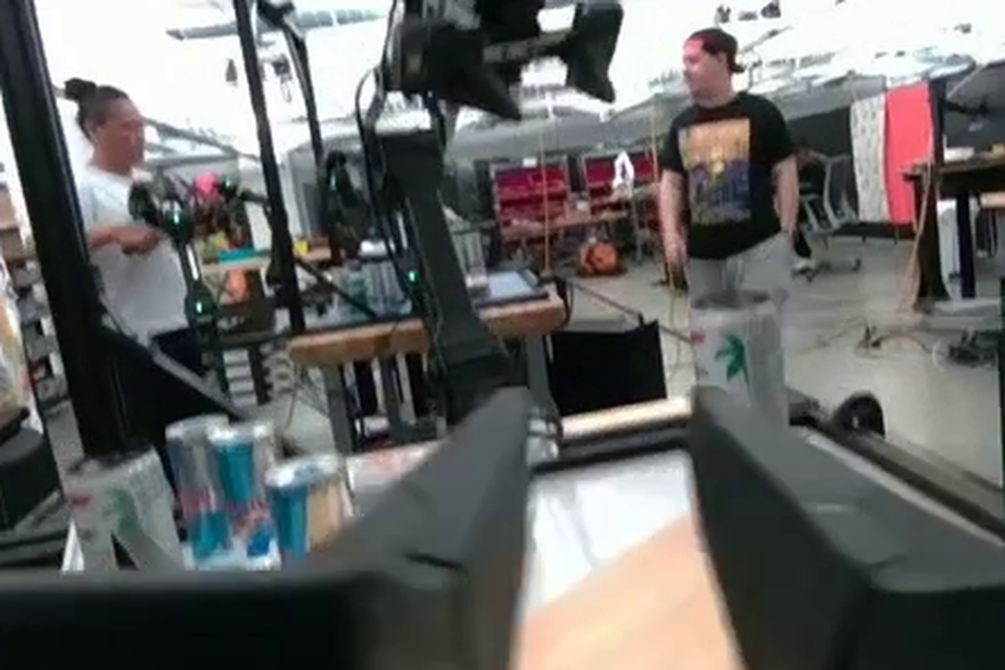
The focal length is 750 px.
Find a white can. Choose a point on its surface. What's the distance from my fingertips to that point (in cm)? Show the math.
Where the fingertips would meet: pixel (614, 438), depth ≈ 10.9 cm
White can: pixel (121, 496), depth ≈ 49.4 cm
Forward = object depth − fingertip depth = 49.4 − 10.9 = 38.5 cm
Right of the fingertips ≈ -29.3 cm
Down from the fingertips ≈ 10.5 cm
Total distance = √(forward² + right² + down²) = √(38.5² + (-29.3)² + 10.5²) = 49.5 cm
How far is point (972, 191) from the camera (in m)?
3.776
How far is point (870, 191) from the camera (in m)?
4.368
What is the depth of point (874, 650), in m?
0.066
